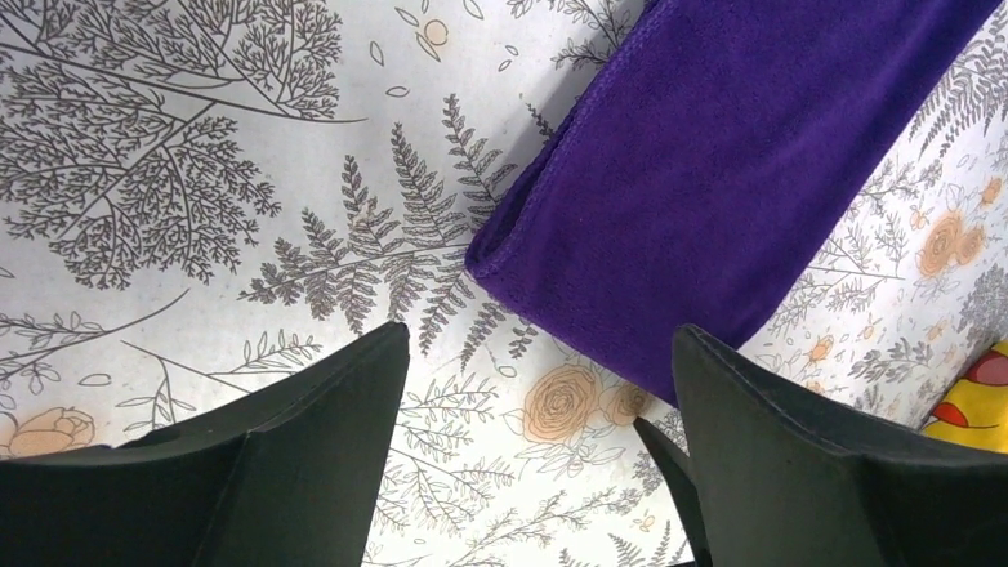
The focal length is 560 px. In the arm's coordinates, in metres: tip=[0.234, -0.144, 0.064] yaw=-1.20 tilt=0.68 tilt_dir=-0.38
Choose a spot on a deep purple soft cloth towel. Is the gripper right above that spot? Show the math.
Deep purple soft cloth towel: at (658, 228)
Going straight down, the gripper lands at: (472, 271)
Offset right in the picture ≈ 0.083 m
Offset up in the picture ≈ 0.001 m
Picture right, in the arm's axes = (cos(yaw), sin(yaw)) = (cos(-1.20), sin(-1.20)) = (0.362, -0.932)
Picture up, in the arm's axes = (-sin(yaw), cos(yaw)) = (0.932, 0.362)
Move = offset right × picture right + offset up × picture up = 0.083 × (0.362, -0.932) + 0.001 × (0.932, 0.362) = (0.031, -0.077) m
Target = tip + move = (0.234, -0.144) + (0.031, -0.077) = (0.265, -0.221) m
Distance to move = √(0.031² + (-0.077)²) = 0.083 m
Lined up (within 0.02 m)? 0.083 ≥ 0.02, so no
